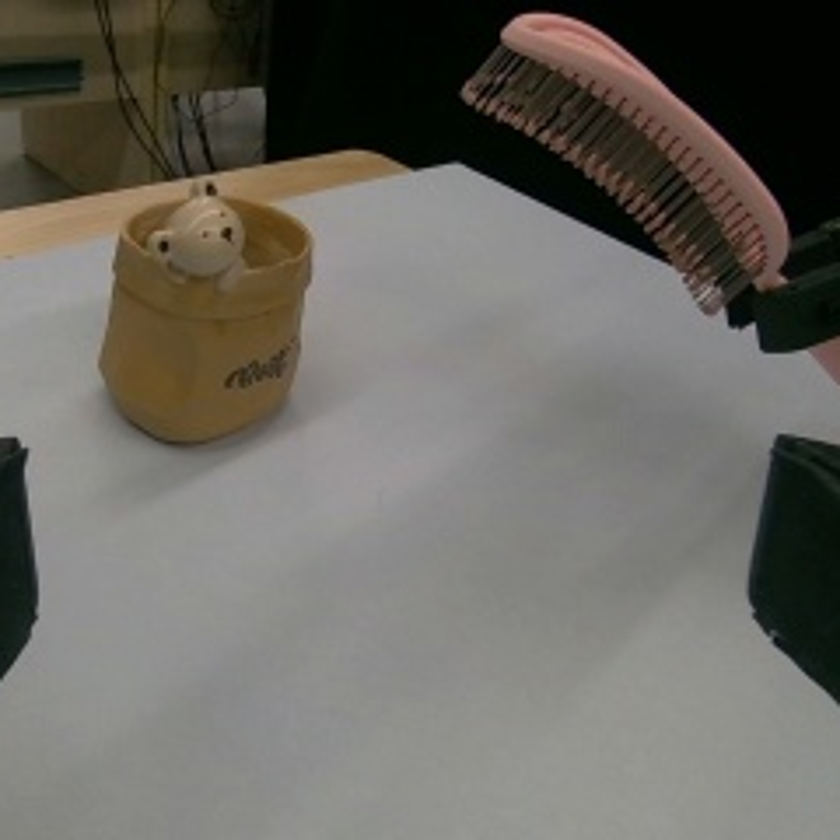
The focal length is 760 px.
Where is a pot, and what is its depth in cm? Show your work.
Location: (208, 344)
Opposite edges: (115, 297), (298, 326)
Apparent size = sqrt((298 - 115)^2 + (326 - 297)^2) = 185 px
Actual size: about 7.3 cm
Depth = focal length * actual size / apparent size = 760 * 7.3 / 185 = 30.0 cm
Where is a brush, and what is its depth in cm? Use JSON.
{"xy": [621, 141], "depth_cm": 23.6}
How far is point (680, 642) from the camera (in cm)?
27.3
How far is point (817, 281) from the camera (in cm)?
25.1
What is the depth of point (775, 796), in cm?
23.0
